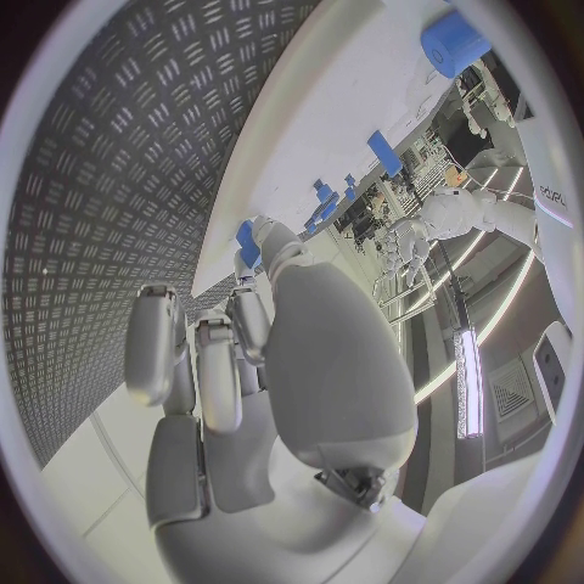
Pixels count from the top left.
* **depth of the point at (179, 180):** 2.1 inches
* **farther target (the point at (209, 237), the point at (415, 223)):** the point at (415, 223)
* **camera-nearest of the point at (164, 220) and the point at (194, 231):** the point at (164, 220)
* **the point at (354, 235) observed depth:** 79.5 inches
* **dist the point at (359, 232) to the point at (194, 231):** 86.5 inches
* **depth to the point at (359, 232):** 77.1 inches
